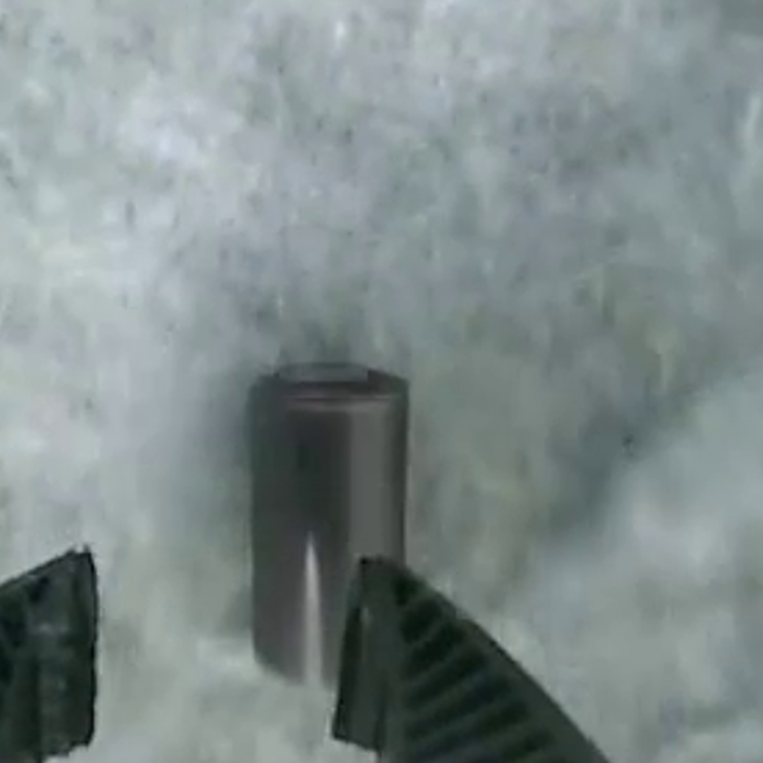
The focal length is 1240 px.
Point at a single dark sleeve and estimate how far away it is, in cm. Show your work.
Position in the image: (324, 496)
Edge pixels: (328, 363), (328, 681)
Apparent size = 681 − 363 = 318 px
Physical size ≈ 3.8 cm
Distance from the camera = focal length × physical size ÷ apparent size = 1240 × 3.8 ÷ 318 = 14.8 cm
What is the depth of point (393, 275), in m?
0.147
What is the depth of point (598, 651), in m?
0.160
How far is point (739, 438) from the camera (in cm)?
15.4
